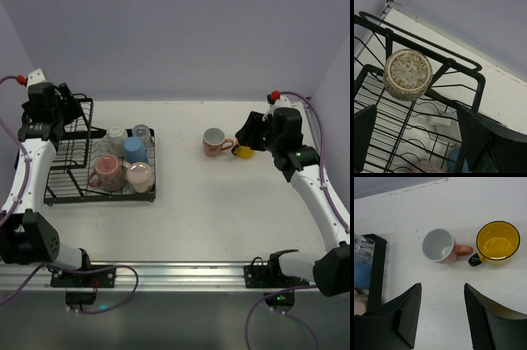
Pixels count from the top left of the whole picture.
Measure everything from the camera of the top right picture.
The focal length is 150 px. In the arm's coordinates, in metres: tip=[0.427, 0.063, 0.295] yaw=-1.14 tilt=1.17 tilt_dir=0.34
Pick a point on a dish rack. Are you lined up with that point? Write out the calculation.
Dish rack: pixel (479, 88)
Where the gripper would land if lowered vertically: (398, 131)
Offset right in the picture ≈ 0.093 m
Offset up in the picture ≈ 0.044 m
Picture right, in the arm's axes = (cos(yaw), sin(yaw)) = (cos(-1.14), sin(-1.14)) = (0.418, -0.909)
Picture up, in the arm's axes = (-sin(yaw), cos(yaw)) = (0.909, 0.418)
Move = offset right * picture right + offset up * picture up = 0.093 * (0.418, -0.909) + 0.044 * (0.909, 0.418) = (0.079, -0.066) m
Target = tip + move = (0.427, 0.063) + (0.079, -0.066) = (0.506, -0.003) m
Length of the move = sqrt(0.079^2 + (-0.066)^2) = 0.103 m
Lined up (within 0.02 m)? 0.103 >= 0.02, so no
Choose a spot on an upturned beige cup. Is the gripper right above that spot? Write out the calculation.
Upturned beige cup: pixel (408, 74)
Where the gripper would land if lowered vertically: (398, 131)
Offset right in the picture ≈ -0.003 m
Offset up in the picture ≈ 0.060 m
Picture right, in the arm's axes = (cos(yaw), sin(yaw)) = (cos(-1.14), sin(-1.14)) = (0.418, -0.909)
Picture up, in the arm's axes = (-sin(yaw), cos(yaw)) = (0.909, 0.418)
Move = offset right * picture right + offset up * picture up = -0.003 * (0.418, -0.909) + 0.060 * (0.909, 0.418) = (0.053, 0.028) m
Target = tip + move = (0.427, 0.063) + (0.053, 0.028) = (0.480, 0.091) m
Length of the move = sqrt(0.053^2 + 0.028^2) = 0.060 m
Lined up (within 0.02 m)? 0.060 >= 0.02, so no
